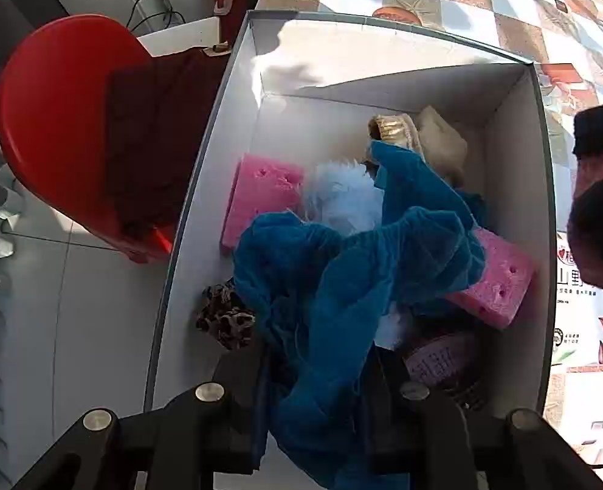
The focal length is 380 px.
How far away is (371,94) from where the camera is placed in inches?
11.38

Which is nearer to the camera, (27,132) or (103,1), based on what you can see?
(27,132)

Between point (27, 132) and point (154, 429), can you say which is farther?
point (27, 132)

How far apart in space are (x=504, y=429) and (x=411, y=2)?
1.355 ft

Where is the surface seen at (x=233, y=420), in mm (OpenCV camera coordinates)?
(-15, 39, 75)

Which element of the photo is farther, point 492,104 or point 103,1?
point 103,1

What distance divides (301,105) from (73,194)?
40.6 cm

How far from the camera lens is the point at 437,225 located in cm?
8.9

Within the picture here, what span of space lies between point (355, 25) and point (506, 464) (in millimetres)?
250

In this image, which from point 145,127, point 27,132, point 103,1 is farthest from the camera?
point 103,1

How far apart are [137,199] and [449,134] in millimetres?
501

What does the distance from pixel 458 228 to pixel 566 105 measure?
0.350m

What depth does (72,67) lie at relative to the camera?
1.442ft

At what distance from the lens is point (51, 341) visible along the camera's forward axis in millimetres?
828

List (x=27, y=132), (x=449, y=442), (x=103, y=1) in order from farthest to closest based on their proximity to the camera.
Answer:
(x=103, y=1)
(x=27, y=132)
(x=449, y=442)

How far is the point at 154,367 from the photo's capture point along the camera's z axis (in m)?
0.170

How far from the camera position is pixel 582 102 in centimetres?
30.3

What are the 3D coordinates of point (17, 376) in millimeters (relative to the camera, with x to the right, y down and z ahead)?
(-829, 396, 810)

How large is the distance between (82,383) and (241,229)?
84.7cm

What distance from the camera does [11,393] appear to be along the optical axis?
802 millimetres

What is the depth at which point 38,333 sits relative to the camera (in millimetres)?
833

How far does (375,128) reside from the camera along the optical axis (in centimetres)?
26.2

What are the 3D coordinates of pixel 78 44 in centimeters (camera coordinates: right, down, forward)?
(-34.1, -29.8, 43.1)
